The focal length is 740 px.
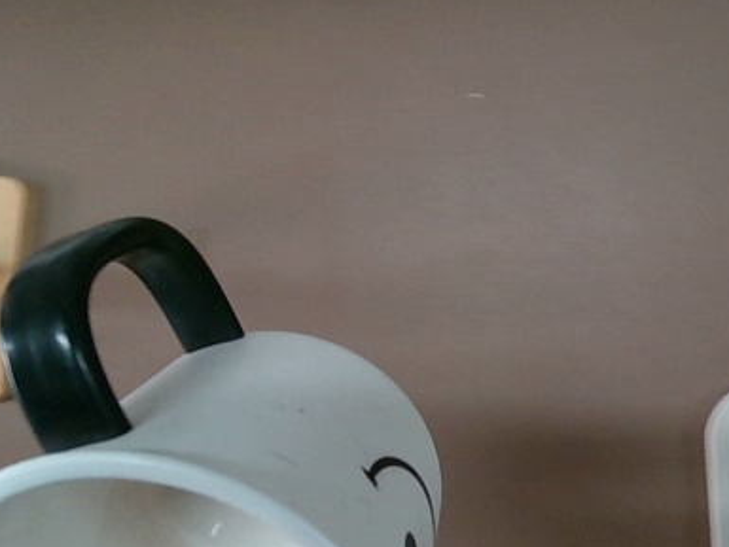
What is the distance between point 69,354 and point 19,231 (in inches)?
18.61

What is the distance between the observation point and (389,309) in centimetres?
47.8

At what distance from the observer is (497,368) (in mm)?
455

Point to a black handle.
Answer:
(53, 347)

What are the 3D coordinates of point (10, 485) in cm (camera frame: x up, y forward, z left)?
(-3.5, 12.4, 5.7)

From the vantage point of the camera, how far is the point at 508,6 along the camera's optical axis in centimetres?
46.7

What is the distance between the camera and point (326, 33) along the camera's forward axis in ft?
1.642

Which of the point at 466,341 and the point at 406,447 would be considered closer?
the point at 406,447

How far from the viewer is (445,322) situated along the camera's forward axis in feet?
1.530

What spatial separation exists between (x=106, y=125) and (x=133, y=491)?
41.2cm

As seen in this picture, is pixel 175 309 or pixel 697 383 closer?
pixel 175 309

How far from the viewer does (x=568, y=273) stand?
44.6cm

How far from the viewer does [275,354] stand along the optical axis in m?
0.162

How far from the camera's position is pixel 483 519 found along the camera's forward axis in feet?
1.484

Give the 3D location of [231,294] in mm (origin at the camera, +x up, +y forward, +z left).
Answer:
(-15, 510, 87)

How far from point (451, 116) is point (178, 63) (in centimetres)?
19.3

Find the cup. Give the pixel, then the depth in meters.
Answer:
(228, 498), 0.116 meters

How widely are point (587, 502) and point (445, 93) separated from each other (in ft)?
0.897
